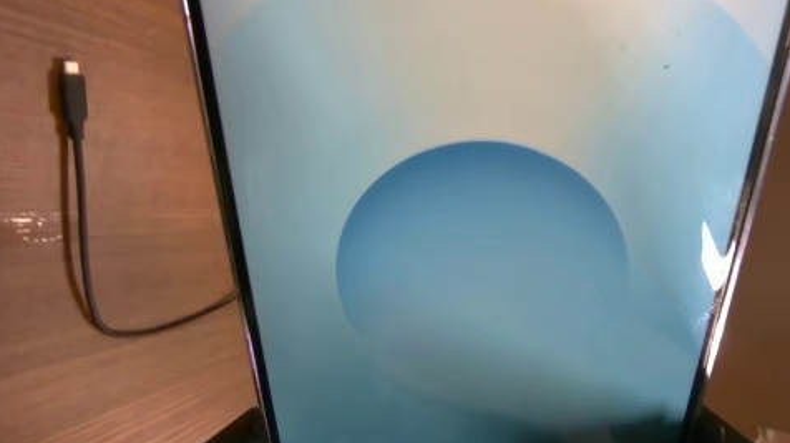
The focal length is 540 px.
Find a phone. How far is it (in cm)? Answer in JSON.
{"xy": [492, 103], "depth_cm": 6.8}
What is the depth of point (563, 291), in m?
0.078
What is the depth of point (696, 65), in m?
0.065
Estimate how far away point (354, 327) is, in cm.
8.0
